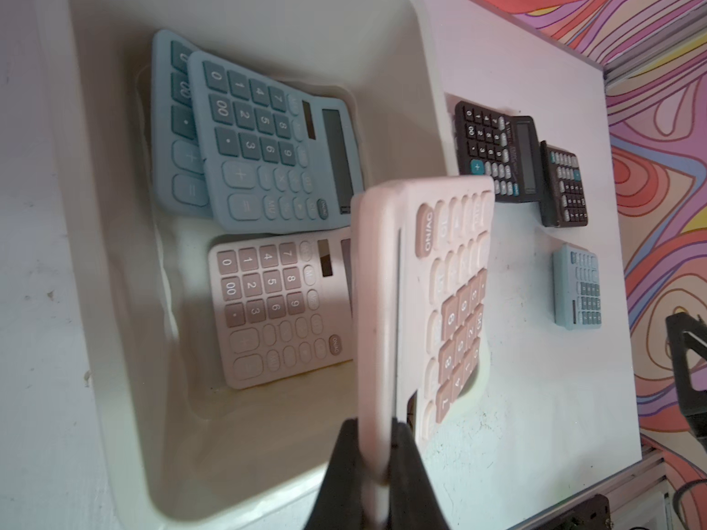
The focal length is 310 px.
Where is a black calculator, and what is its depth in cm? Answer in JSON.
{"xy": [496, 138], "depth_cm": 41.8}
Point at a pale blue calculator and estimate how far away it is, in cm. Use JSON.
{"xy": [277, 136], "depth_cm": 24.8}
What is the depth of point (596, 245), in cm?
55.5
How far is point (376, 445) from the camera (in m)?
0.078
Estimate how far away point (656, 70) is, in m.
0.610
